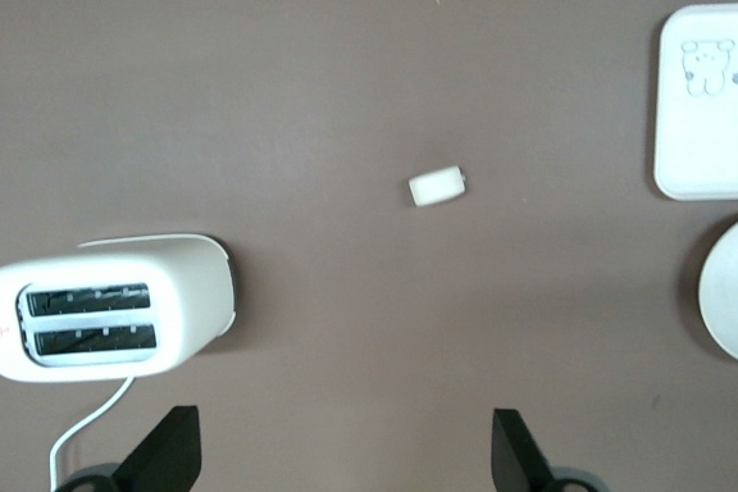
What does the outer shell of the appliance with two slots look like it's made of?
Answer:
White plastic, by the look of it
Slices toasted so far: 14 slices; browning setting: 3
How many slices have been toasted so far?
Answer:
14 slices
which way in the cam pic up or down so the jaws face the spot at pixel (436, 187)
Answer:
up
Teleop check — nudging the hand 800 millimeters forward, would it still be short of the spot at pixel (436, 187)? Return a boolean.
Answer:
false
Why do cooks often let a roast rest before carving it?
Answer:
So it keeps more of its juices
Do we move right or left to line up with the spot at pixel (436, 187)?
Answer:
right
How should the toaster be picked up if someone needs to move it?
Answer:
Unplugged and cool, held by its sides
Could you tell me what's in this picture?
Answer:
A white two-slot toaster, a small white block-like object and two partly visible white items sit on a brownish-grey surface, with black gripper fingers at the bottom edge.
